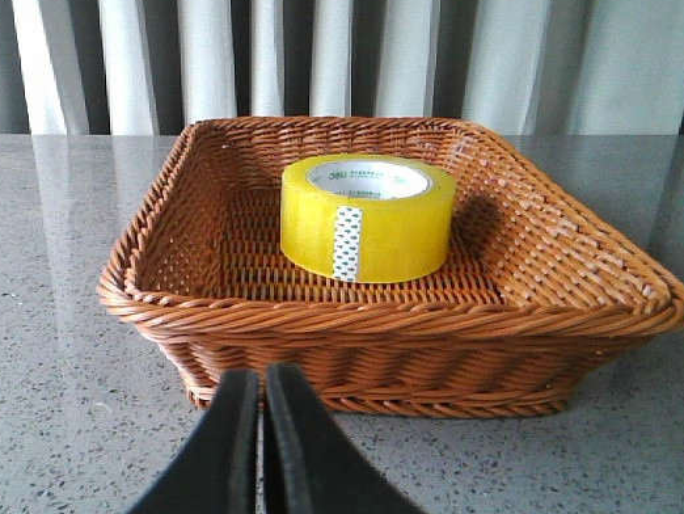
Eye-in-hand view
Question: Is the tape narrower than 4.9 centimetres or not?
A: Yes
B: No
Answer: B

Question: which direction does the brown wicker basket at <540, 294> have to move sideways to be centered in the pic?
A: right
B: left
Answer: B

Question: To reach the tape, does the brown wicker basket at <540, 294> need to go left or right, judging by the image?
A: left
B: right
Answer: A

